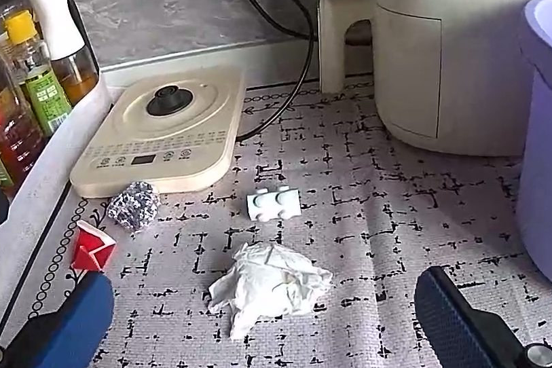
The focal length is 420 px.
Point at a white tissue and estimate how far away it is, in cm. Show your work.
Pixel: (270, 279)
Edges: (230, 335), (296, 252)
Apparent size = √((296 - 230)² + (335 - 252)²) = 106 px
Real size ≈ 7.3 cm
Depth = focal length · real size / apparent size = 420 · 7.3 / 106 = 28.9 cm
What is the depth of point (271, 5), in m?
0.51
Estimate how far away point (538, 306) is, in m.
0.22
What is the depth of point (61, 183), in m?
0.43
